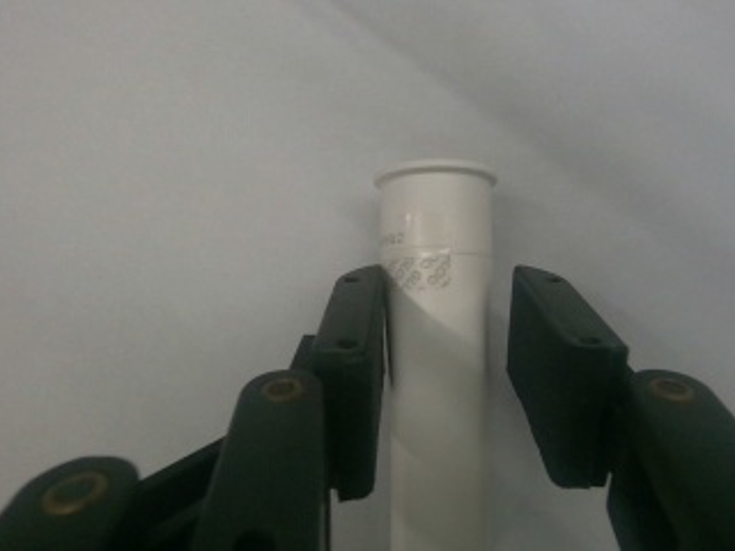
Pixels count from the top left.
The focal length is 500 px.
sensor-to-white marker at (432, 334) distance: 10 cm
3D dist the white marker at (432, 334) to the point at (56, 187): 10 cm
the point at (547, 320)/the point at (531, 157) farther from lens: the point at (531, 157)
range the point at (65, 221) to the point at (637, 428): 13 cm
